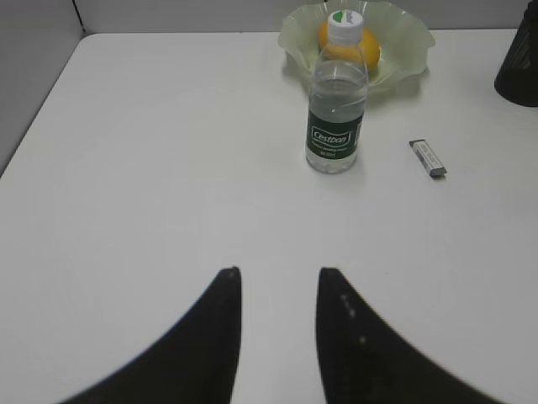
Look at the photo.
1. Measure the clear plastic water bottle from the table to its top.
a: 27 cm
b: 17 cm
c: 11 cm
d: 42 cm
b
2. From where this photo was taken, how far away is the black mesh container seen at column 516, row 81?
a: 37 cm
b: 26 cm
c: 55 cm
c
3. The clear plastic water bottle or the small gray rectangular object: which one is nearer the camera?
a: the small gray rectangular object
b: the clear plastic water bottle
b
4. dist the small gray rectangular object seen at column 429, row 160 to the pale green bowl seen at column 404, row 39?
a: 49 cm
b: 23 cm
b
